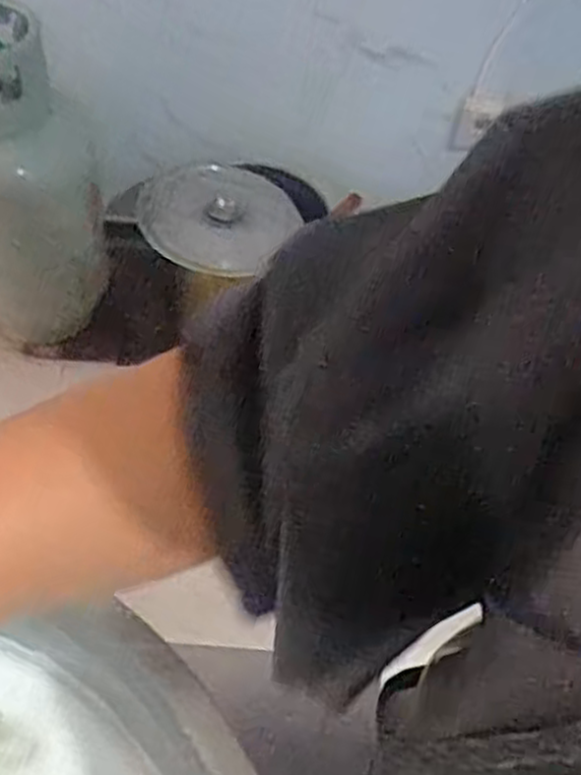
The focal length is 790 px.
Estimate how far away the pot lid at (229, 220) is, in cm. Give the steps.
Opposite edges: (136, 220), (303, 220)
Actual size ~ 31.5 cm
Apparent size = 303 - 136 = 167 px
Depth = focal length * actual size / apparent size = 790 * 31.5 / 167 = 149.0 cm
